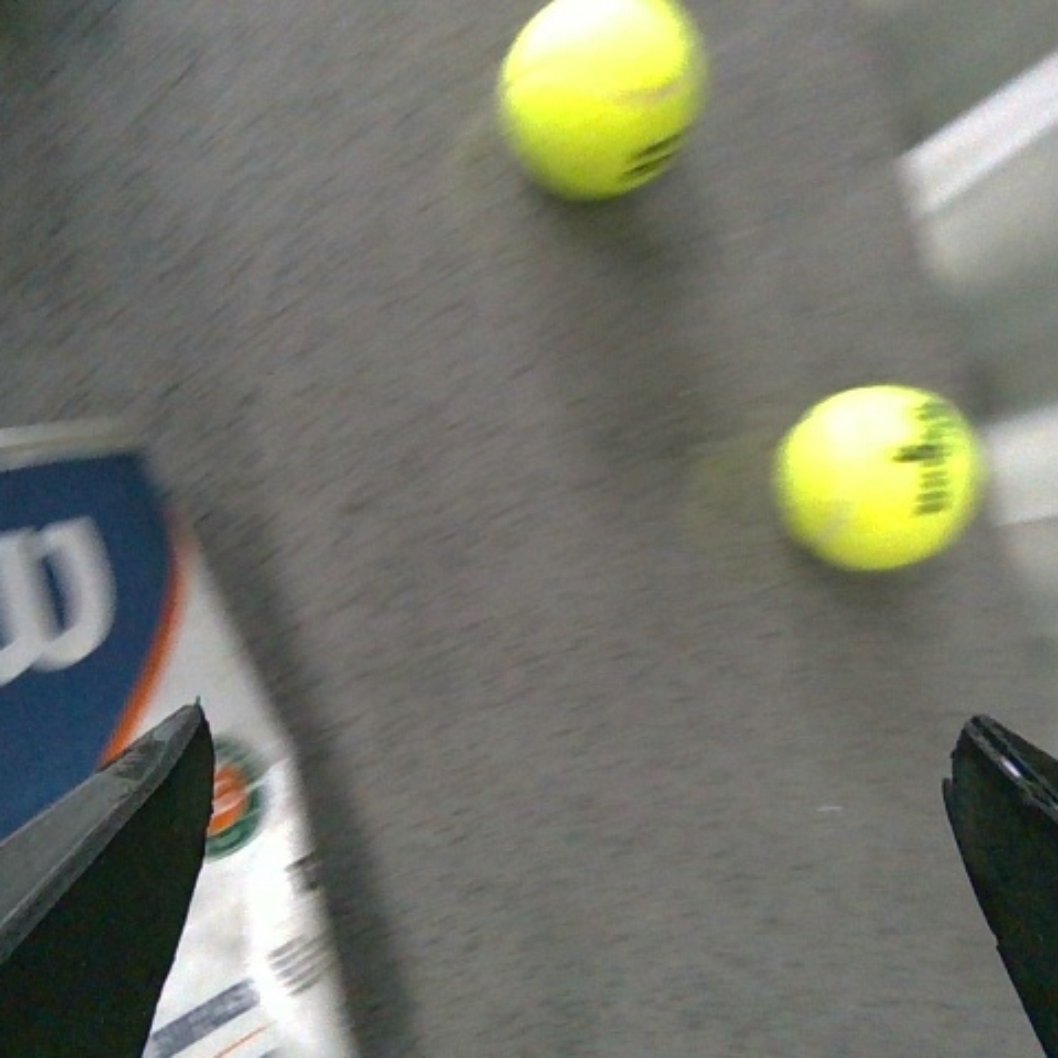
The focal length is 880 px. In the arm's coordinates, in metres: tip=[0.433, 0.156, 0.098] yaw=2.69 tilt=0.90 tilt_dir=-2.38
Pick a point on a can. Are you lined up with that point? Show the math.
Can: pixel (7, 611)
Spot straight below the gripper: (277, 775)
Gap right in the picture ≈ -0.068 m
Gap up in the picture ≈ 0.031 m
Picture right, in the arm's axes = (cos(yaw), sin(yaw)) = (cos(2.69), sin(2.69)) = (-0.900, 0.436)
Picture up, in the arm's axes = (-sin(yaw), cos(yaw)) = (-0.436, -0.900)
Move = gap right · picture right + gap up · picture up = -0.068 · (-0.900, 0.436) + 0.031 · (-0.436, -0.900) = (0.048, -0.058) m
Target = tip + move = (0.433, 0.156) + (0.048, -0.058) = (0.481, 0.098) m
Length of the move = √(0.048² + (-0.058)²) = 0.075 m
Lined up (within 0.02 m)? 0.075 ≥ 0.02, so no
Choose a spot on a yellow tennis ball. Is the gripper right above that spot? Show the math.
Yellow tennis ball: pixel (880, 468)
Spot straight below the gripper: (277, 775)
Gap right in the picture ≈ 0.193 m
Gap up in the picture ≈ 0.110 m
Picture right, in the arm's axes = (cos(yaw), sin(yaw)) = (cos(2.69), sin(2.69)) = (-0.900, 0.436)
Picture up, in the arm's axes = (-sin(yaw), cos(yaw)) = (-0.436, -0.900)
Move = gap right · picture right + gap up · picture up = 0.193 · (-0.900, 0.436) + 0.110 · (-0.436, -0.900) = (-0.222, -0.015) m
Target = tip + move = (0.433, 0.156) + (-0.222, -0.015) = (0.211, 0.141) m
Length of the move = √((-0.222)² + (-0.015)²) = 0.223 m
Lined up (within 0.02 m)? 0.223 ≥ 0.02, so no
